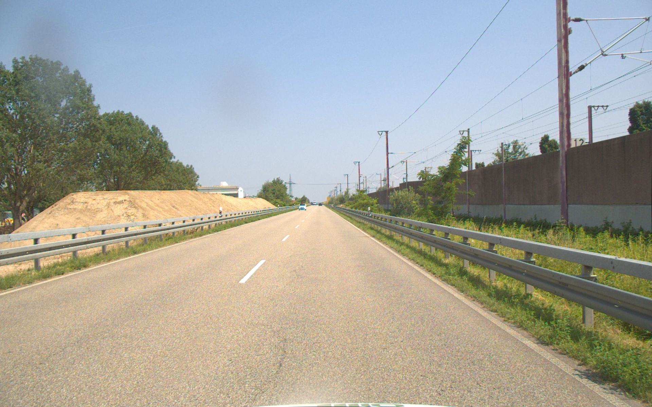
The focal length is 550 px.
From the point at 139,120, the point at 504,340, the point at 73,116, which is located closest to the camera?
the point at 504,340

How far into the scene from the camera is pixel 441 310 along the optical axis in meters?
7.99

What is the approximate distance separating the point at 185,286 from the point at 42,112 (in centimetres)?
2978

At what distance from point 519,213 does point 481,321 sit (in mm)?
22431

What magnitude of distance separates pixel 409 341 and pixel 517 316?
1989mm

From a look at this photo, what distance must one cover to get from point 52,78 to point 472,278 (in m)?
34.3

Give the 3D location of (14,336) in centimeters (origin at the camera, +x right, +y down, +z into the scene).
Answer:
(-366, 151, 633)

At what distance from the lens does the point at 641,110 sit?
70.3m

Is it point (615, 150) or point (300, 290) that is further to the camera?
point (615, 150)

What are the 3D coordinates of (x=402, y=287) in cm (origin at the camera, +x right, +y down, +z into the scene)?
(132, 153, 1013)

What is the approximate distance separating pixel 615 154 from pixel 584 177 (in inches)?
91.1

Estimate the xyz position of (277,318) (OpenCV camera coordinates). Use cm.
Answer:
(-71, 151, 735)

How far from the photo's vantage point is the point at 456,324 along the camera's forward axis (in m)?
7.03

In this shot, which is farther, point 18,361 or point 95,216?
point 95,216

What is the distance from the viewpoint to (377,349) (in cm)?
582

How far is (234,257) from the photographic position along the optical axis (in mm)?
15441

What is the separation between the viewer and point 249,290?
9590 millimetres

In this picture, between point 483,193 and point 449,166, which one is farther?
point 483,193

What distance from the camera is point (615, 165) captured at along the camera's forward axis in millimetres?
19049

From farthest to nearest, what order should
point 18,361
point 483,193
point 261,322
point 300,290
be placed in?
1. point 483,193
2. point 300,290
3. point 261,322
4. point 18,361

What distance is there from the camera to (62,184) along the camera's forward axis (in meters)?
42.1

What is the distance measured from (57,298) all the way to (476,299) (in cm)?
682

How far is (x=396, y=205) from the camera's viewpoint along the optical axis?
40188mm
